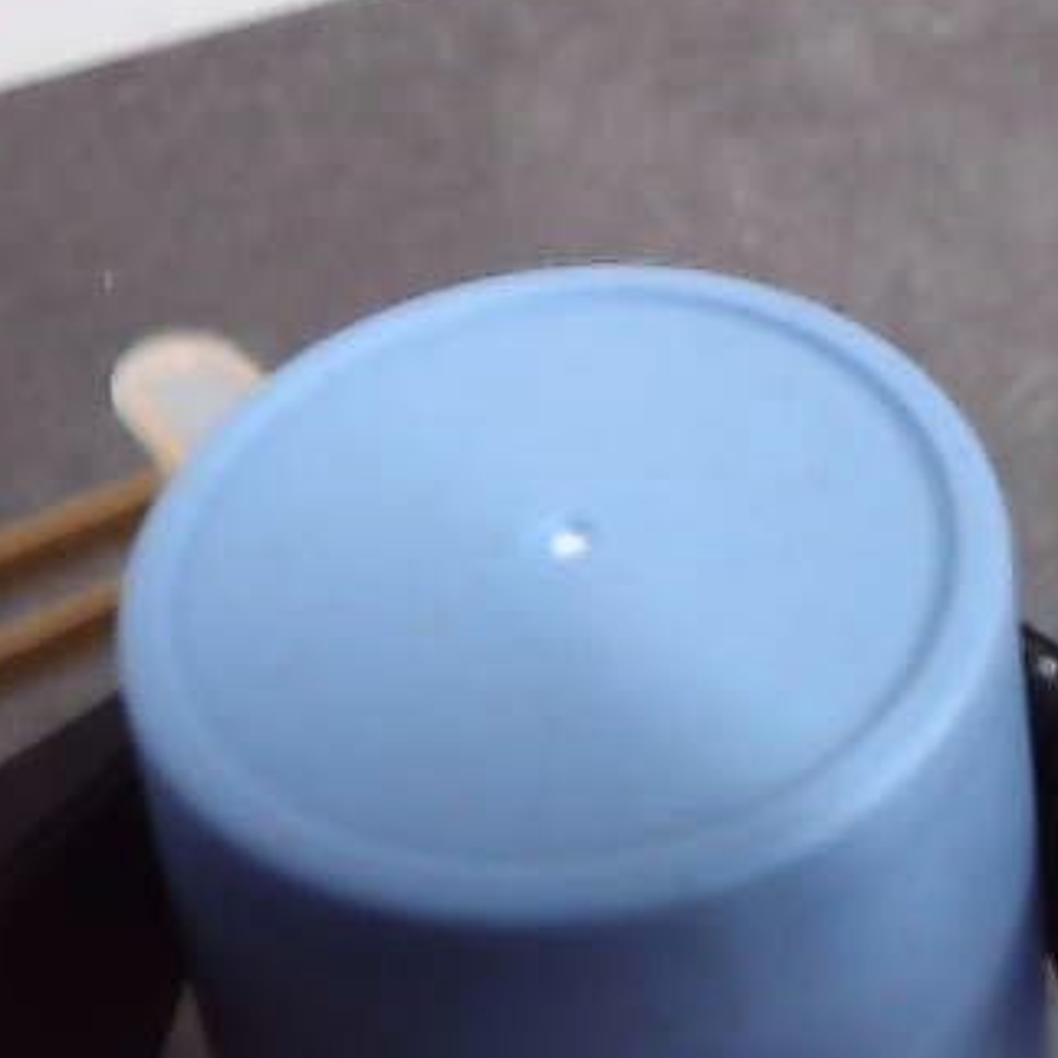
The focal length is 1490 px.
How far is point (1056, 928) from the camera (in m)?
0.115
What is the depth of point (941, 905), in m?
0.086
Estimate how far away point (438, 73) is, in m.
0.595
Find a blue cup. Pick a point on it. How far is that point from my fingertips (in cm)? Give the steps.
Where the fingertips would meet: pixel (615, 677), depth: about 13.3 cm
Blue cup: pixel (573, 678), depth: about 8.5 cm
Ahead = object depth - fingertip depth = 8.5 - 13.3 = -4.8 cm
Right of the fingertips: about -0.2 cm
Down from the fingertips: about -1.0 cm
Distance = sqrt(ahead^2 + right^2 + down^2) = sqrt((-4.8)^2 + (-0.2)^2 + (-1.0)^2) = 4.9 cm
